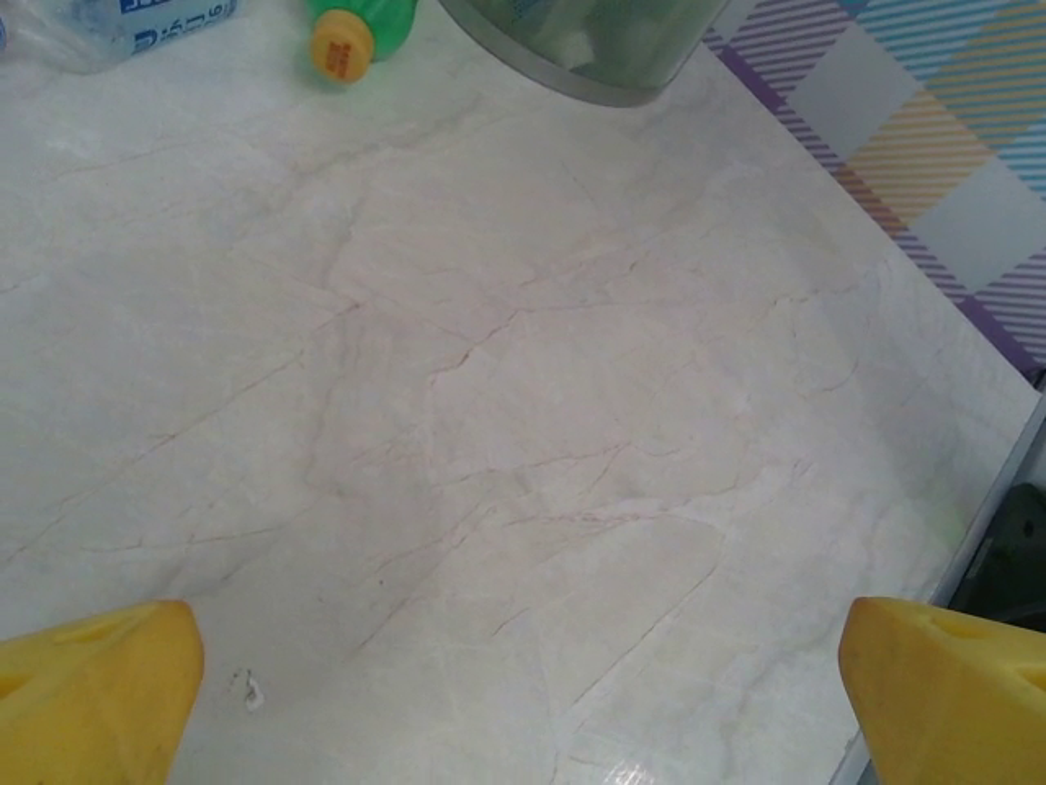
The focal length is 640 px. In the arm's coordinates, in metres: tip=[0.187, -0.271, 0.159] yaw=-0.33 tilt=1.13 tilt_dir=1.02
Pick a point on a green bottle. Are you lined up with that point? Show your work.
Green bottle: at (353, 31)
Going straight down, the gripper lands at: (328, 752)
Error right in the image ≈ -0.048 m (as if seen from straight overhead; perspective puts the point's pixel right of the landing spot)
Error up in the image ≈ 0.304 m
Image right, in the arm's axes = (cos(yaw), sin(yaw)) = (cos(-0.33), sin(-0.33)) = (0.946, -0.324)
Image up, in the arm's axes = (-sin(yaw), cos(yaw)) = (0.324, 0.946)
Move = error right × image right + error up × image up = -0.048 × (0.946, -0.324) + 0.304 × (0.324, 0.946) = (0.053, 0.303) m
Target = tip + move = (0.187, -0.271) + (0.053, 0.303) = (0.240, 0.032) m
Distance to move = √(0.053² + 0.303²) = 0.308 m
Lined up (within 0.02 m)? 0.308 ≥ 0.02, so no
